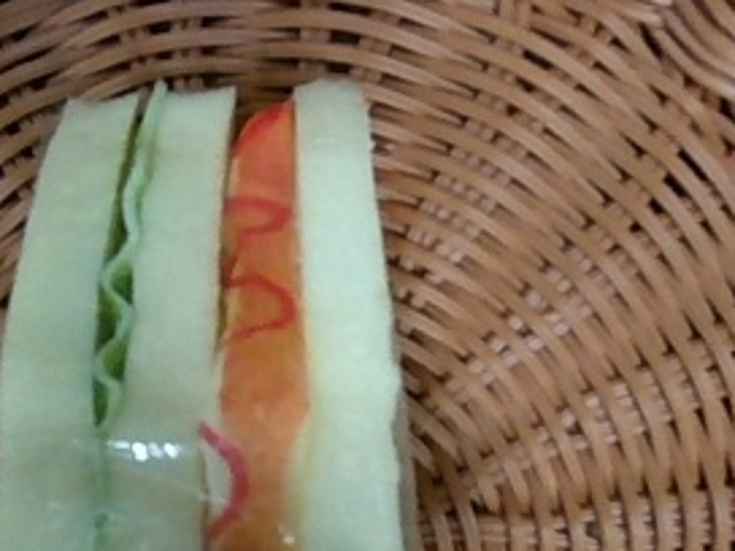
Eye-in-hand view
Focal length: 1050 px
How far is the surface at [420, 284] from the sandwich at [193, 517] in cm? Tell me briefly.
About 7.4 cm, straight-line.
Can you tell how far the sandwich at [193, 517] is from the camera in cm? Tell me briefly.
Somewhere near 12.7 cm.
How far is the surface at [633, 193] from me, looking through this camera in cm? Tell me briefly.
Around 18.0 cm.
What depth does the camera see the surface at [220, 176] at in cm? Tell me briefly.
About 15.2 cm from the camera.
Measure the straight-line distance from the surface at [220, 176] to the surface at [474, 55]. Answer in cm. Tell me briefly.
Straight line: 5.2 cm.
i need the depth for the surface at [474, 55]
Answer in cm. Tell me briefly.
17.7 cm.
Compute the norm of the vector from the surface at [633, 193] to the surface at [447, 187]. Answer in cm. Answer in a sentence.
It's about 3.2 cm.
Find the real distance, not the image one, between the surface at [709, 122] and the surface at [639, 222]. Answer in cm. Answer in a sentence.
That's roughly 2.0 cm.
